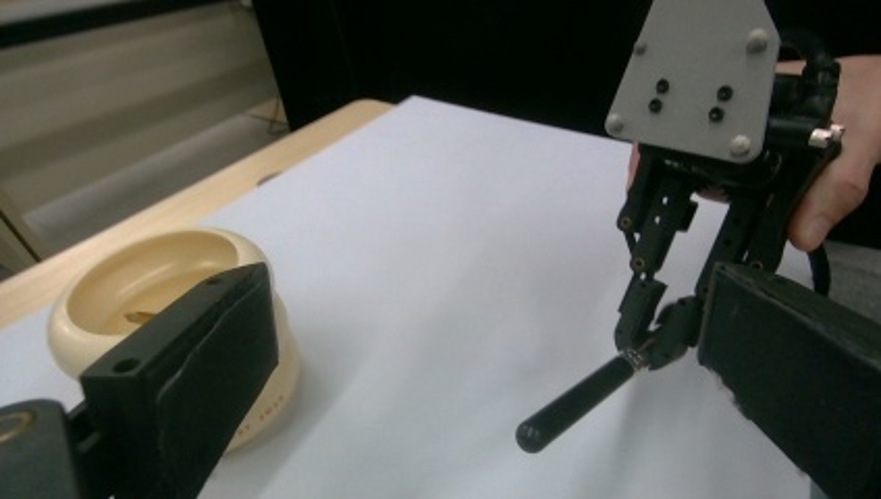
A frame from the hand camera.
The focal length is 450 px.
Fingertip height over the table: 171 millimeters
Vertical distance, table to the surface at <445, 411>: 0 millimeters
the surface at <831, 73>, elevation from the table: 188 millimeters
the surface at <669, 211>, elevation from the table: 121 millimeters
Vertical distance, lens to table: 249 millimeters
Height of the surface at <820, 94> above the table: 181 millimeters
